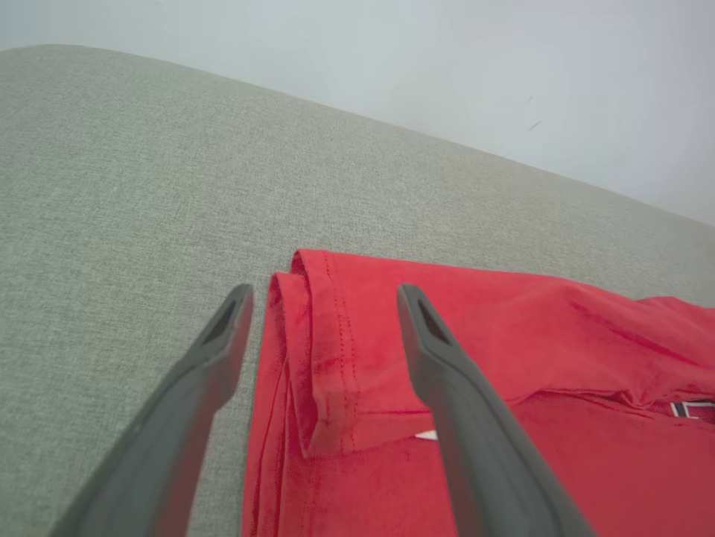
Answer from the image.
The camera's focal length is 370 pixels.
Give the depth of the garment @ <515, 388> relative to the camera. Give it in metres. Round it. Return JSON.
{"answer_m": 0.16}
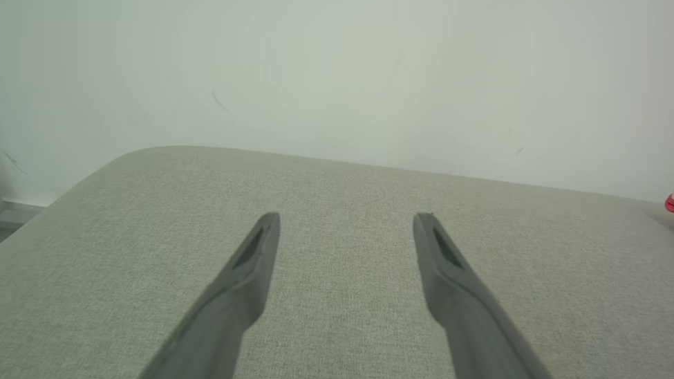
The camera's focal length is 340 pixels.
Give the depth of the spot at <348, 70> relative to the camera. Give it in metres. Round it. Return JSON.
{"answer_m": 0.56}
